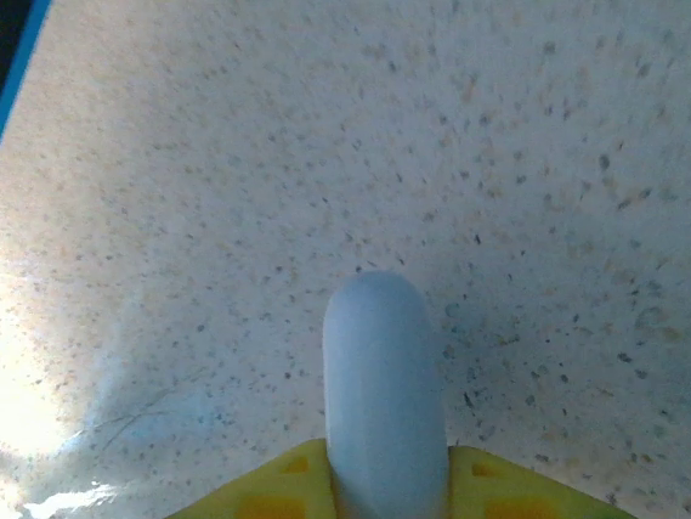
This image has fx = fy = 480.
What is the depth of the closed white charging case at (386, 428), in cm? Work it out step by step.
Real size ≈ 2.1 cm
Opposite edges: (326, 435), (443, 422)
Size in the image = √((443 - 326)² + (435 - 422)²) = 118 px
Depth = focal length · real size / size in the image = 480 · 2.1 / 118 = 8.5 cm
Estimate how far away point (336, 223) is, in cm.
16.0
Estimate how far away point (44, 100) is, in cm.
32.5
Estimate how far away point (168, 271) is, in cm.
21.4
